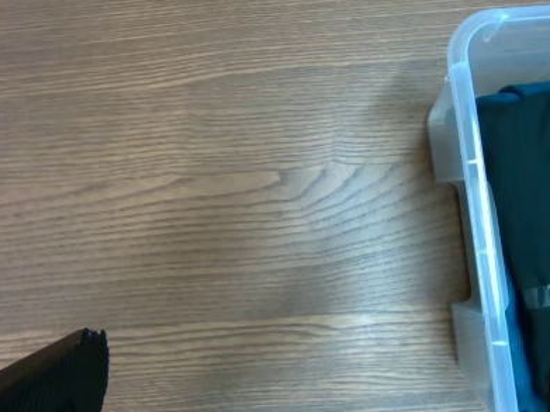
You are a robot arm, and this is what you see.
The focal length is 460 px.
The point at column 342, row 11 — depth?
About 0.398 m.
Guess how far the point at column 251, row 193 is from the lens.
Approximately 0.394 m.
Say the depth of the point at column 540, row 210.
It's roughly 0.264 m from the lens.
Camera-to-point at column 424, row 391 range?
Estimated at 0.370 m.
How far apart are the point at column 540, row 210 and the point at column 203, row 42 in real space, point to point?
Best guess: 0.305 m.
